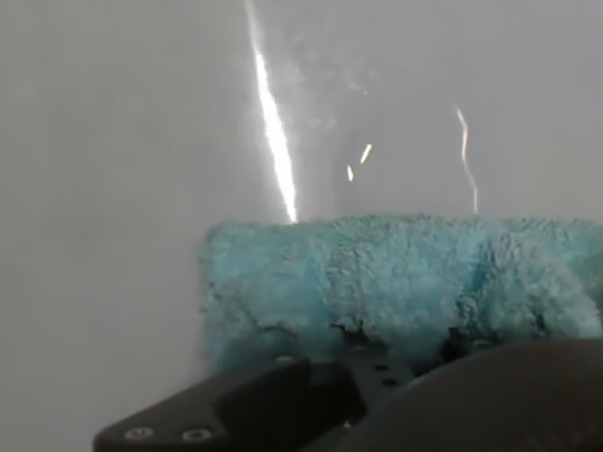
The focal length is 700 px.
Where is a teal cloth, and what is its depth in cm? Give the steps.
Position in the image: (400, 279)
Opposite edges: (419, 216), (420, 363)
Size in pixels = √((420 − 419)² + (363 − 216)²) = 147 px
Physical size ≈ 3.5 cm
Depth = focal length × physical size / size in pixels = 700 × 3.5 / 147 = 16.7 cm
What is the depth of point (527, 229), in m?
0.164
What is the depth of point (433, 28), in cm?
23.7
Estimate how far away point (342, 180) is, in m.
0.232
